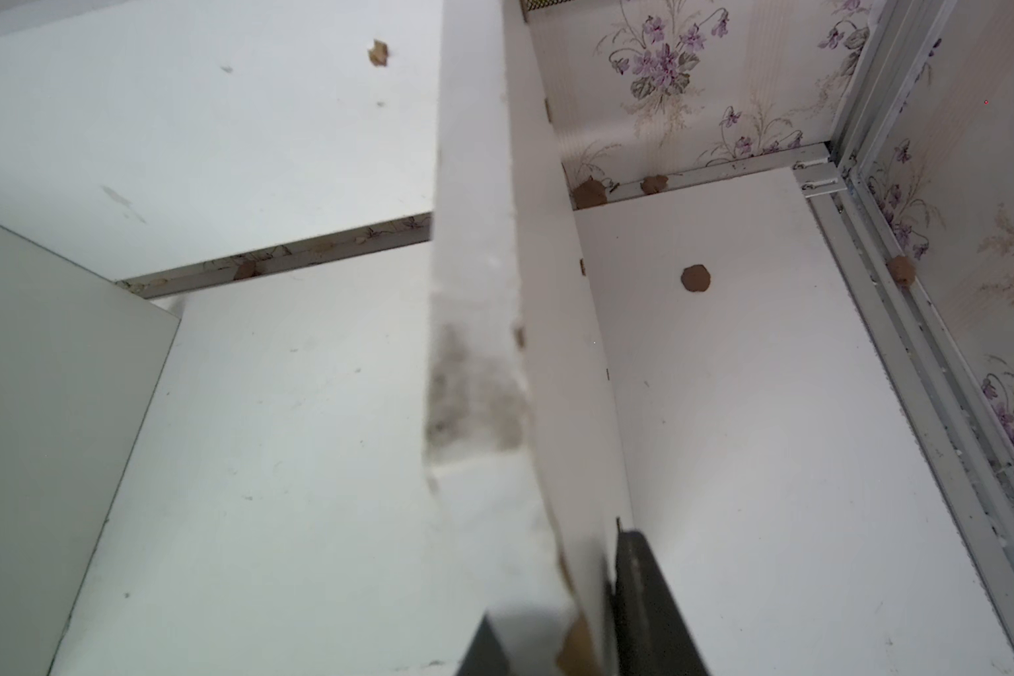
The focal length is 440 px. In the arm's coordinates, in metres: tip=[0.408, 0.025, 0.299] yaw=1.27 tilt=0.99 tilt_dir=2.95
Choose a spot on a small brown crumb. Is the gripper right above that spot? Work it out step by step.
Small brown crumb: pixel (694, 278)
Going straight down, the gripper lands at: (599, 562)
Offset right in the image ≈ 0.076 m
Offset up in the image ≈ 0.244 m
Image right, in the arm's axes = (cos(yaw), sin(yaw)) = (cos(1.27), sin(1.27)) = (0.296, 0.955)
Image up, in the arm's axes = (-sin(yaw), cos(yaw)) = (-0.955, 0.296)
Move = offset right · image right + offset up · image up = 0.076 · (0.296, 0.955) + 0.244 · (-0.955, 0.296) = (-0.211, 0.145) m
Goal = tip + move = (0.408, 0.025) + (-0.211, 0.145) = (0.197, 0.170) m
Distance to move = √((-0.211)² + 0.145²) = 0.256 m
Lined up (within 0.02 m)? 0.256 ≥ 0.02, so no
